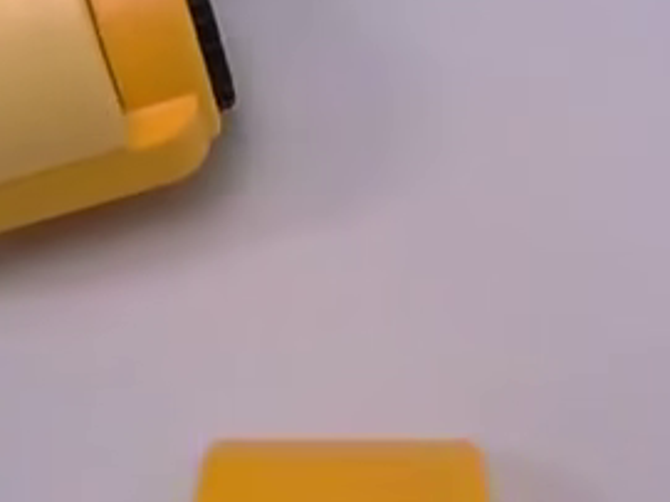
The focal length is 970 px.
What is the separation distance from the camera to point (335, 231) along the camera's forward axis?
14.4 cm

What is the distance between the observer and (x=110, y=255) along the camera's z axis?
5.66 inches

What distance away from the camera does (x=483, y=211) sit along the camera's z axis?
145 millimetres

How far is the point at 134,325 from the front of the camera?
138mm

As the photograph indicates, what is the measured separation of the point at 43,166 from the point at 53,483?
4.1 centimetres

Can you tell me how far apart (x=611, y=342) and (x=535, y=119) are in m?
0.039

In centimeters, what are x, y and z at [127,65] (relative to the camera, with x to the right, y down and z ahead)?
(-2.6, -2.3, 12.2)

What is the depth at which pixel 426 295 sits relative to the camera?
5.44 inches

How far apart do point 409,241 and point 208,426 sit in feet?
0.130

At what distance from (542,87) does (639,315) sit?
42mm

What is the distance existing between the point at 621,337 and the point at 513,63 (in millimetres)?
50

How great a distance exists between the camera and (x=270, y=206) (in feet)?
0.482

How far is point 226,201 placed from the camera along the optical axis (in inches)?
5.81

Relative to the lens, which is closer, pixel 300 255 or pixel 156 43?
pixel 156 43

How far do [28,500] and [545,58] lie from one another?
0.340 feet

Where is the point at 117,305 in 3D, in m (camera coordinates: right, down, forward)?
(-0.031, 0.008, 0.139)

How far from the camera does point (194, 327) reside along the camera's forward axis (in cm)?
13.7

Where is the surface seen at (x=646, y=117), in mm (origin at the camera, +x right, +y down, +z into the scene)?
(48, -21, 152)

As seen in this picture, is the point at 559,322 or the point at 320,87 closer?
the point at 559,322

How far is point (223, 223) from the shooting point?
0.478 ft

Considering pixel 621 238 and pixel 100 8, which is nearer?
pixel 100 8
